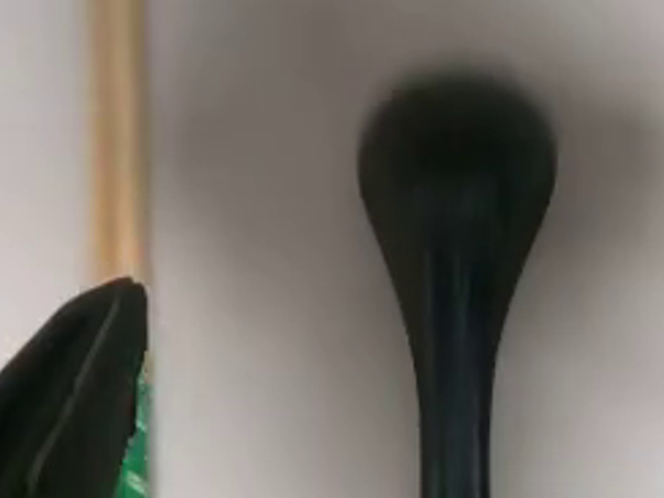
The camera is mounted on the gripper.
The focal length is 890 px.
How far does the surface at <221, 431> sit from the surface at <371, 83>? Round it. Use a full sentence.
Between the surface at <371, 83> and the surface at <221, 431>, the distance is 10 centimeters.
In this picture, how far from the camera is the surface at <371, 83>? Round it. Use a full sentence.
From the lens, the surface at <371, 83> is about 23 centimeters away.
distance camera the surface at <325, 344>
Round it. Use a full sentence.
The camera is separated from the surface at <325, 344> by 23 centimeters.
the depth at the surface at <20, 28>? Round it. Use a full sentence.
The surface at <20, 28> has a depth from the camera of 24 centimeters.
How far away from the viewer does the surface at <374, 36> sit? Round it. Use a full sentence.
The photo places the surface at <374, 36> at a depth of 23 centimeters.
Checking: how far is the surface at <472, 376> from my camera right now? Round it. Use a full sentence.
Looking through the camera, the surface at <472, 376> is about 21 centimeters away.
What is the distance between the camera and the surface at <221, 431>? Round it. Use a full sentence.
The camera is separated from the surface at <221, 431> by 23 centimeters.
